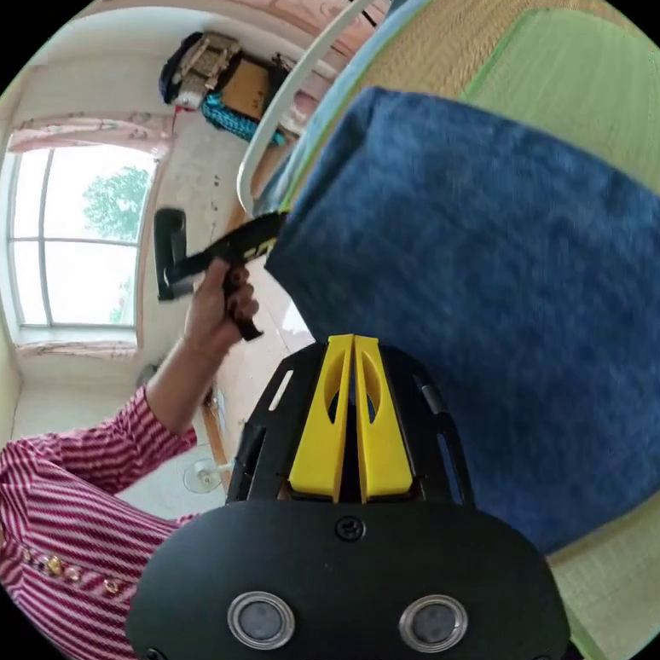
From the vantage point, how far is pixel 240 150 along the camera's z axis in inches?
88.41

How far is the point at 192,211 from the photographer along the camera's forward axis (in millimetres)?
2449

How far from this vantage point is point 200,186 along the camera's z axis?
231.0 centimetres

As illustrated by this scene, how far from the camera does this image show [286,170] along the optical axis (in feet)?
1.73

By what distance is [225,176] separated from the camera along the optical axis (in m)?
2.37

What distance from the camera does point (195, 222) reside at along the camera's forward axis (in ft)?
8.36

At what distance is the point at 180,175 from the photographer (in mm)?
2112
